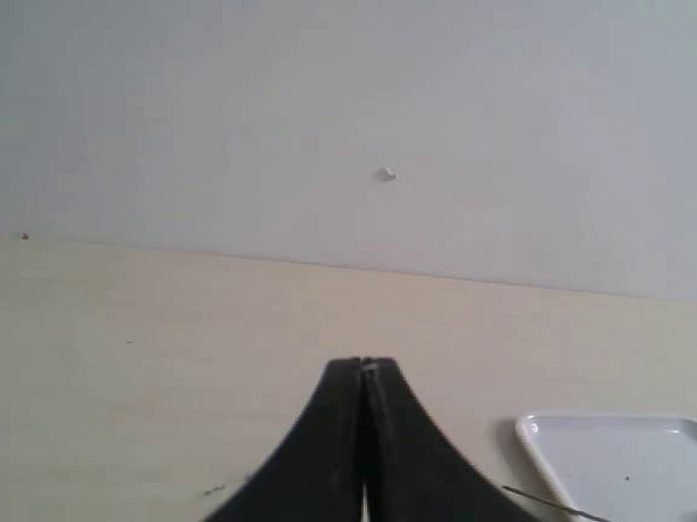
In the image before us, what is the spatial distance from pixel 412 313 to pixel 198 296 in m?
0.229

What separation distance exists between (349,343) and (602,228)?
0.386 metres

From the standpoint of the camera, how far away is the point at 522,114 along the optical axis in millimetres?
673

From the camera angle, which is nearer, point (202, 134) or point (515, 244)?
point (202, 134)

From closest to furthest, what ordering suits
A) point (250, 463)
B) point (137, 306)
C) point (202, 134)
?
1. point (250, 463)
2. point (137, 306)
3. point (202, 134)

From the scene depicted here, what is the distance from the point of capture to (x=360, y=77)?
63.5 cm

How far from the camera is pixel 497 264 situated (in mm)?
758

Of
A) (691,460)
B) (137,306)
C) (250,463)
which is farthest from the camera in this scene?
(137,306)

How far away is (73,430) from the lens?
41.5 cm

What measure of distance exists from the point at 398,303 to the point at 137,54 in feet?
1.243

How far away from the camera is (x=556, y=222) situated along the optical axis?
74.1 cm

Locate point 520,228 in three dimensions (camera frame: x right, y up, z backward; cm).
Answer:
(21.4, 4.0, -74.0)

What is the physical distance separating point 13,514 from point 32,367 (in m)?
0.147

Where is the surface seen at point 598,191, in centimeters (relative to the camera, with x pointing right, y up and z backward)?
(30.7, 8.6, -72.9)

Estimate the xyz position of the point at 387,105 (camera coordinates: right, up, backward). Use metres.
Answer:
(0.043, 0.172, -0.652)

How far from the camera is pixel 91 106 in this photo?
62.0cm

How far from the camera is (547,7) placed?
623mm

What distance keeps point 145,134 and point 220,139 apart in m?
0.078

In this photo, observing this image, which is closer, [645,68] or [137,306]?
[137,306]

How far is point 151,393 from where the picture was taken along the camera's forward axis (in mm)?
464

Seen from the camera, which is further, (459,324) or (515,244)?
(515,244)

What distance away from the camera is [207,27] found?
0.597 m

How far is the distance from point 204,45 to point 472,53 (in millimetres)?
282
